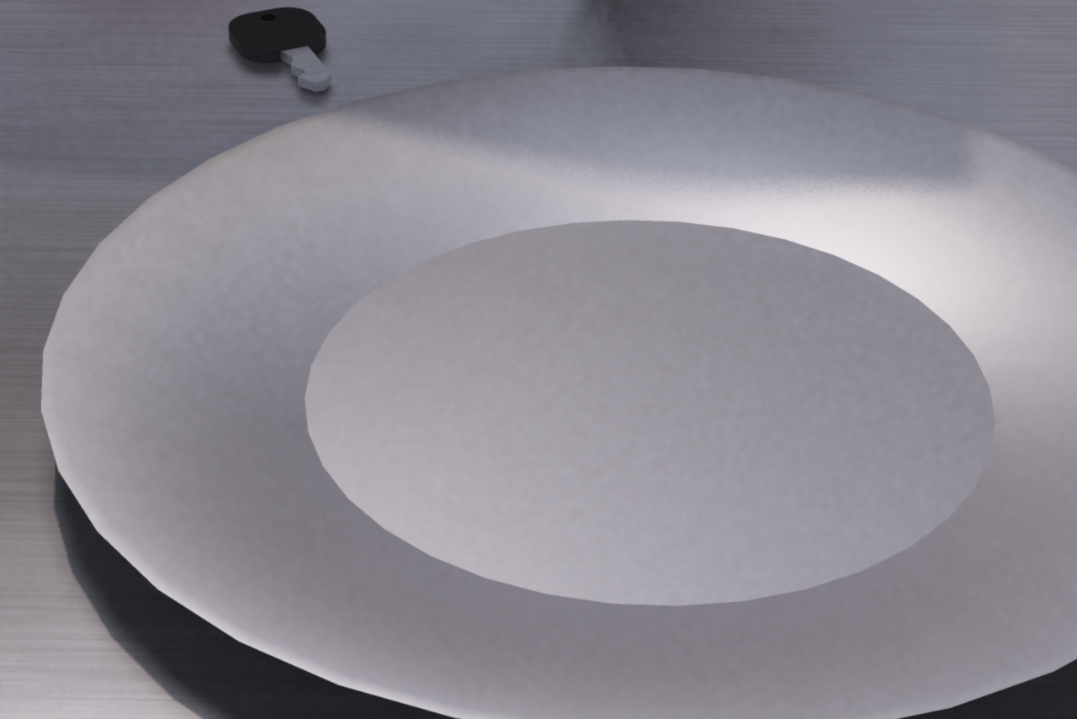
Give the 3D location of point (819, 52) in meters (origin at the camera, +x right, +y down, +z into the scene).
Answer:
(0.072, -0.079, 0.711)

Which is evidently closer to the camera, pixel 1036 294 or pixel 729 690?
pixel 729 690

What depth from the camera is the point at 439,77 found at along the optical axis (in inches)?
27.44

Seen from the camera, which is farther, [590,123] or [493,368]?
[590,123]

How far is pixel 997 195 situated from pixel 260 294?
167mm

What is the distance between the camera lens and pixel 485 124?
25.52 inches

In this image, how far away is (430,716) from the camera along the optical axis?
0.491 metres

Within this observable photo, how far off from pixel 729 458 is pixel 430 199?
0.113m

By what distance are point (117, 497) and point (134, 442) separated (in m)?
0.021

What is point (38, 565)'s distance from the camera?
52.6 centimetres

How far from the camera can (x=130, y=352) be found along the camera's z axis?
0.564m

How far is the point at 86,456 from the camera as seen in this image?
1.736ft

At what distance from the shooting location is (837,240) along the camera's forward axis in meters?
0.621

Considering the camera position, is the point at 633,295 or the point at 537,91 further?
the point at 537,91

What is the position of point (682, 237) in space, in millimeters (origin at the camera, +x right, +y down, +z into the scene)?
(33, -27, 624)

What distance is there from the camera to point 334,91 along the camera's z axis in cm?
69.0

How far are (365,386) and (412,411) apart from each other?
0.014 m
